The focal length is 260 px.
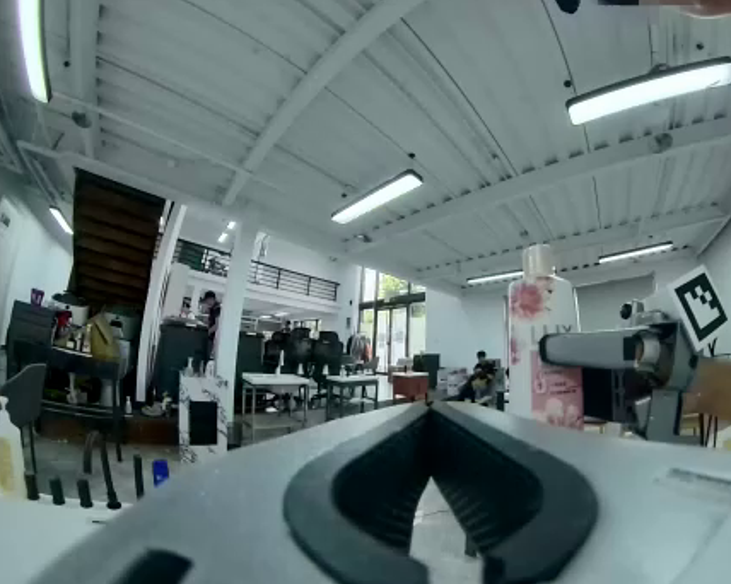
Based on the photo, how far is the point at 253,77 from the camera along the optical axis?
4.896 feet

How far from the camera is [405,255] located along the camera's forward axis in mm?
4561

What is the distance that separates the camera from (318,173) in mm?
2560

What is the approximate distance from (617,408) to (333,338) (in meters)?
3.933

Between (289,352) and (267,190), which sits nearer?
(267,190)

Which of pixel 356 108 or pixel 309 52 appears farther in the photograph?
pixel 356 108

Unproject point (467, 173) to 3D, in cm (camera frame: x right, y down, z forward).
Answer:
(97.4, -118.5, 225.7)

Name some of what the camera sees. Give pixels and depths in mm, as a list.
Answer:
- bottle (526, 311): 198 mm

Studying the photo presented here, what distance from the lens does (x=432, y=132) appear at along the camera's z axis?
6.041ft

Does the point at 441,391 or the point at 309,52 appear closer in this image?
the point at 309,52

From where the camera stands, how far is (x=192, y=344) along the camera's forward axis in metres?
2.821

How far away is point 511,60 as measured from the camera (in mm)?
1089

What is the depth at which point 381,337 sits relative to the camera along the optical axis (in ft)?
20.164

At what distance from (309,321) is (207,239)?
442.1cm

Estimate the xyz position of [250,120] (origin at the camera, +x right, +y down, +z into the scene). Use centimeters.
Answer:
(-102.7, -142.4, 190.5)

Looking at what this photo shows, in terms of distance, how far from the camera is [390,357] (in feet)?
19.920

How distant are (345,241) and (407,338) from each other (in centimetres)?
288.5

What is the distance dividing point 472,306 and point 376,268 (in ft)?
8.378
